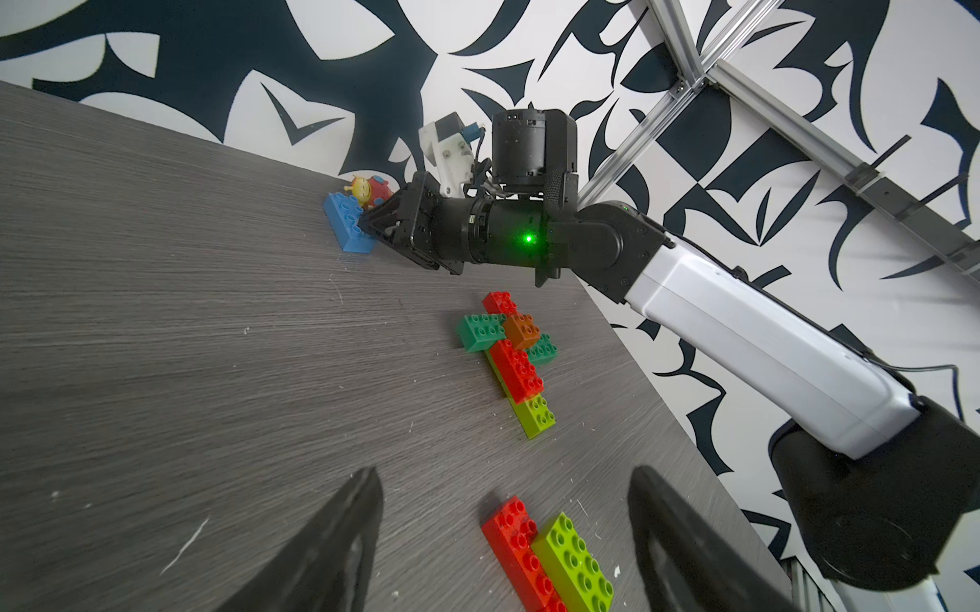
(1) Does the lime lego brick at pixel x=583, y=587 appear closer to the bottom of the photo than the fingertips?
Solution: yes
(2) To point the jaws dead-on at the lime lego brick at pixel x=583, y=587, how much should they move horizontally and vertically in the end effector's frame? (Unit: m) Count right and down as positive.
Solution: [0.063, 0.207]
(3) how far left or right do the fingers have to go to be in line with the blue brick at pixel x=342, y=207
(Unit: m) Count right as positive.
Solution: -0.173
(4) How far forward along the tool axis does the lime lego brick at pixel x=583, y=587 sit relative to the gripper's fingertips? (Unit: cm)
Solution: 7.2
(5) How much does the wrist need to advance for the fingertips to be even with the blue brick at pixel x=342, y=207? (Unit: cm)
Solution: 31.7
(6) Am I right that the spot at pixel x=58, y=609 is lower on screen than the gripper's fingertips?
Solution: yes
